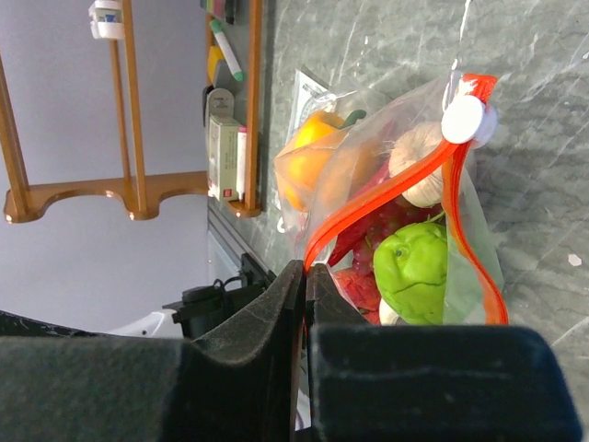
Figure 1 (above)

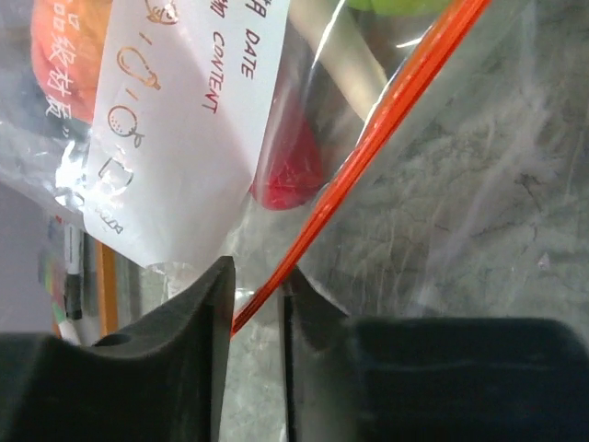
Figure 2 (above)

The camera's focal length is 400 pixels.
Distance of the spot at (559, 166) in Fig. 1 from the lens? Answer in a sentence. The camera sees the spot at (559, 166) in Fig. 1 at a depth of 21.5cm.
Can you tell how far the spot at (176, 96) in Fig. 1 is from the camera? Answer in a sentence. The z-distance from the camera to the spot at (176, 96) in Fig. 1 is 68.5cm.
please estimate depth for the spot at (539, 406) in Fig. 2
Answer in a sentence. The spot at (539, 406) in Fig. 2 has a depth from the camera of 3.1cm.
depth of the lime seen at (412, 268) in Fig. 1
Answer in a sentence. The lime seen at (412, 268) in Fig. 1 appears at a camera distance of 23.0cm.
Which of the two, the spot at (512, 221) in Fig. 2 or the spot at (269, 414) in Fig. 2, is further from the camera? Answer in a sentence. Out of the spot at (512, 221) in Fig. 2 and the spot at (269, 414) in Fig. 2, the one further from the camera is the spot at (269, 414) in Fig. 2.
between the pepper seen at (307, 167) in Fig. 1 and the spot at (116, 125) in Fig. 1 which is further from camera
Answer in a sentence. Of the two, the pepper seen at (307, 167) in Fig. 1 and the spot at (116, 125) in Fig. 1, the farther is the spot at (116, 125) in Fig. 1.
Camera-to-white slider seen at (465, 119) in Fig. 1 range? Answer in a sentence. The estimated depth of the white slider seen at (465, 119) in Fig. 1 from the camera is 12.0cm.
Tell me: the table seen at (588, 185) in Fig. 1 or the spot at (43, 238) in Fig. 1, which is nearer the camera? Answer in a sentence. Of the table seen at (588, 185) in Fig. 1 and the spot at (43, 238) in Fig. 1, the shallower in depth is the table seen at (588, 185) in Fig. 1.
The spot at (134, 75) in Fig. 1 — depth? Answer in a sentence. The camera sees the spot at (134, 75) in Fig. 1 at a depth of 47.9cm.
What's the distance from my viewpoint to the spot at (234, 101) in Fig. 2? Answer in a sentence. The camera is separated from the spot at (234, 101) in Fig. 2 by 10.9cm.
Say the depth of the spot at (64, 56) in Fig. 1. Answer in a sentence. The scene depth at the spot at (64, 56) in Fig. 1 is 60.1cm.
